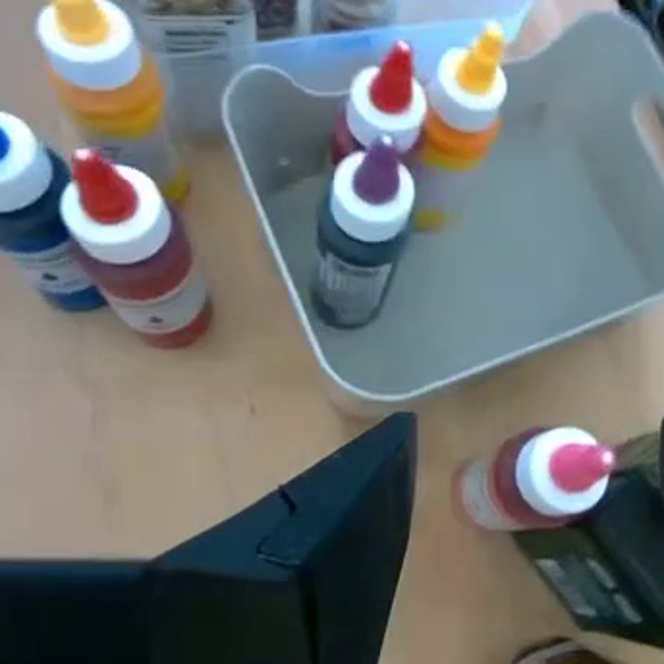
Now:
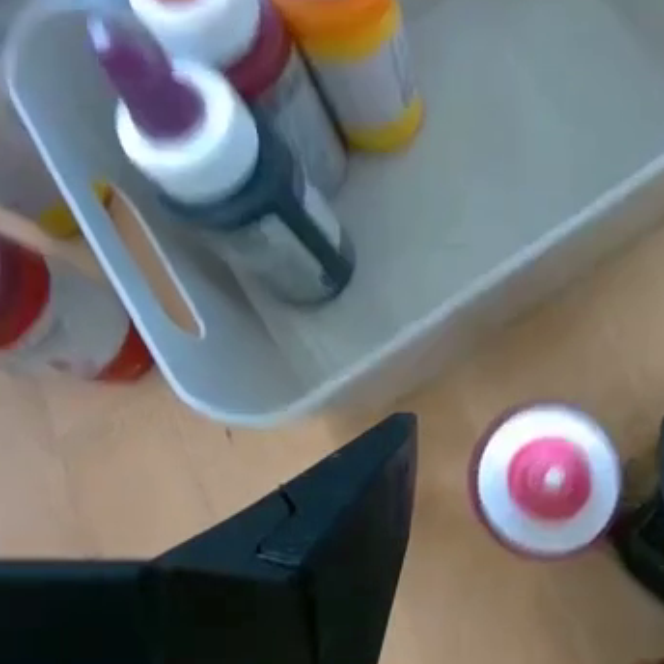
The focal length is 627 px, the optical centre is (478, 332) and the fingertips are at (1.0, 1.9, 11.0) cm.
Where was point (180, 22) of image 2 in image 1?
[385, 124]
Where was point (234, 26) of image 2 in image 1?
[410, 134]
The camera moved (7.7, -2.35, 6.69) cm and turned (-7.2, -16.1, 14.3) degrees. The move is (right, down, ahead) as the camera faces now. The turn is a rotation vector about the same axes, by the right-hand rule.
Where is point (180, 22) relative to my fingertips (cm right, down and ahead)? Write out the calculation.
Match in image 1: (385, 124)
Lens distortion: small
Corrected for the turn = (385, 124) rotated by (7.2, 16.1, -14.3) degrees = (500, 45)
Disparity in x = 500 − 180 = 320 px
Pixels from centre = 500 − 478 = 22 px
Depth = (focal length × move right − pixels from centre × move ahead) ÷ disparity = (627 × 7.7 − 22 × 6.69) ÷ 320 = (4827.9 − 147.18) ÷ 320 = 4680.72 ÷ 320 = 14.6 cm
Right of the camera = (x − centre x) × depth ÷ focal length = (180 − 478) × 14.6 ÷ 627 = -6.9 cm
Down from the camera = (y − centre y) × depth ÷ focal length = (22 − 332) × 14.6 ÷ 627 = -7.2 cm
Offset = (right, down, depth) − fingertips = (-6.9, -7.2, 14.6) − (1.0, 1.9, 11.0) = (-7.9, -9.1, 3.6) cm
Is that point where the fingertips would close? no
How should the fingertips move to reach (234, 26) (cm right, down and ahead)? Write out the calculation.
Match in image 1: (410, 134)
Lens distortion: small
Corrected for the turn = (410, 134) rotated by (7.2, 16.1, -14.3) degrees = (527, 46)
Disparity in x = 527 − 234 = 293 px
Pixels from centre = 527 − 478 = 49 px
Depth = (focal length × move right − pixels from centre × move ahead) ÷ disparity = (627 × 7.7 − 49 × 6.69) ÷ 293 = (4827.9 − 327.81) ÷ 293 = 4500.09 ÷ 293 = 15.4 cm
Right of the camera = (x − centre x) × depth ÷ focal length = (234 − 478) × 15.4 ÷ 627 = -6.0 cm
Down from the camera = (y − centre y) × depth ÷ focal length = (26 − 332) × 15.4 ÷ 627 = -7.5 cm
Offset = (right, down, depth) − fingertips = (-6.0, -7.5, 15.4) − (1.0, 1.9, 11.0) = (-7.0, -9.4, 4.4) cm
Is that point where the fingertips would close? no
